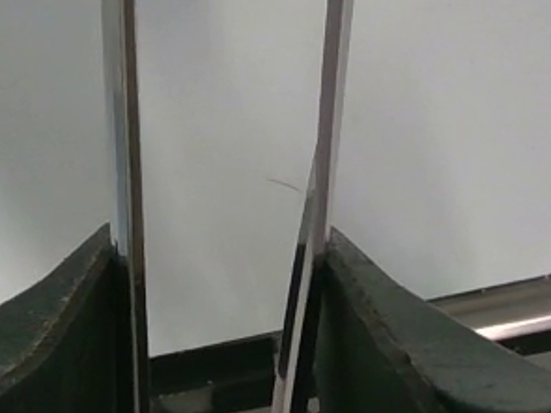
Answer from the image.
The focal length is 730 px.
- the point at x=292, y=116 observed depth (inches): 10.0
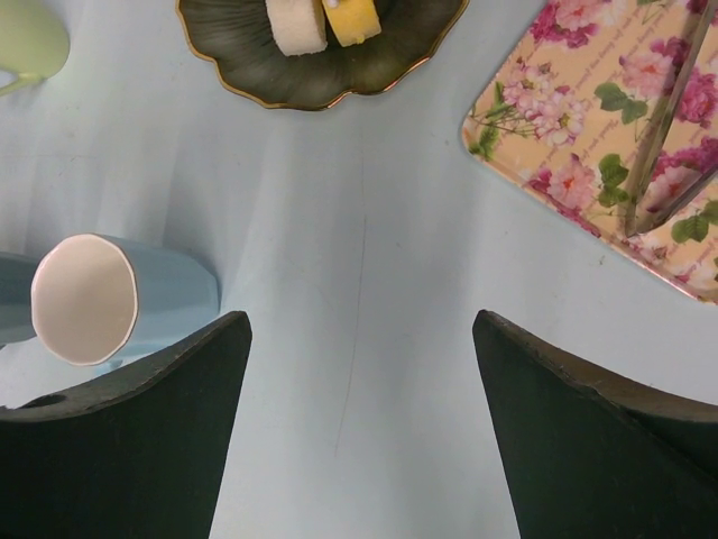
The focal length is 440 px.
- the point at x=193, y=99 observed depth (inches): 15.3
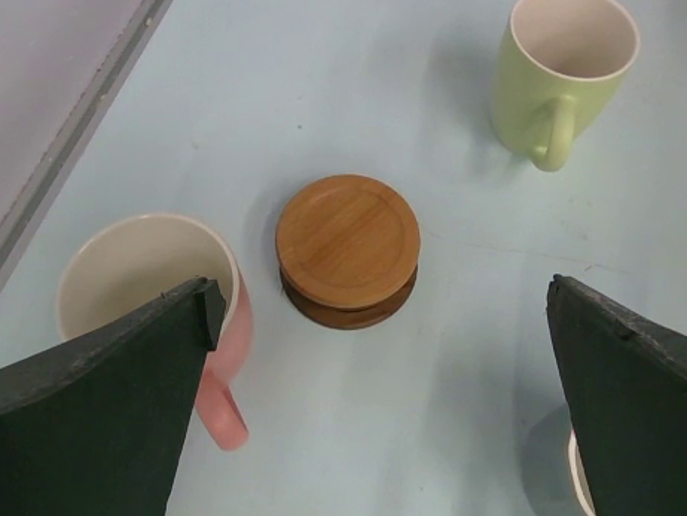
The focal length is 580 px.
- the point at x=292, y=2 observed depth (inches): 19.1
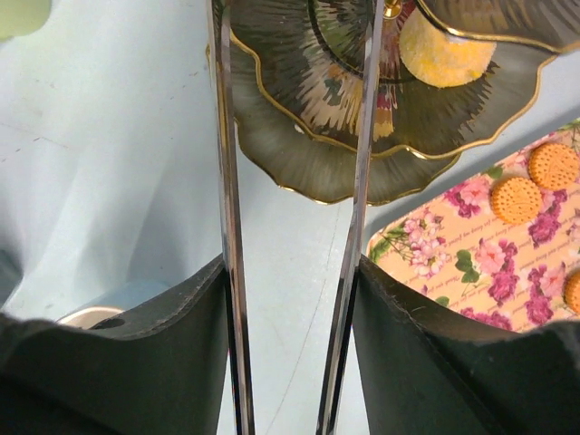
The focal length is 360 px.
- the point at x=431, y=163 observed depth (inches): 12.4
